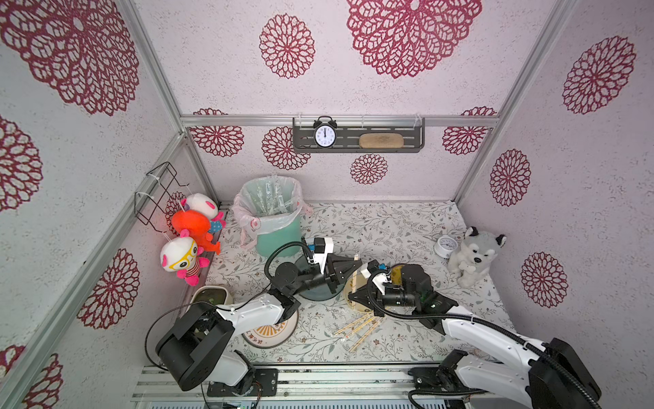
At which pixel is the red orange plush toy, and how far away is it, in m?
(203, 237), 0.982 m
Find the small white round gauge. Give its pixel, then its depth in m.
(445, 245), 1.031 m
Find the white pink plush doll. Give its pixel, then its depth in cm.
(217, 219), 104.7 cm
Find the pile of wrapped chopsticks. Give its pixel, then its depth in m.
(359, 330), 0.856 m
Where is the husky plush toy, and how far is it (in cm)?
(472, 261), 85.6 cm
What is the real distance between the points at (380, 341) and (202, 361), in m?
0.587
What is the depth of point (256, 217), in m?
0.826
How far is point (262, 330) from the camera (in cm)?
85.4
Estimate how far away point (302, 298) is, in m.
0.921
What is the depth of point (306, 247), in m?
0.605
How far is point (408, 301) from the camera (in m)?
0.664
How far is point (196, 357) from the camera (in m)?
0.429
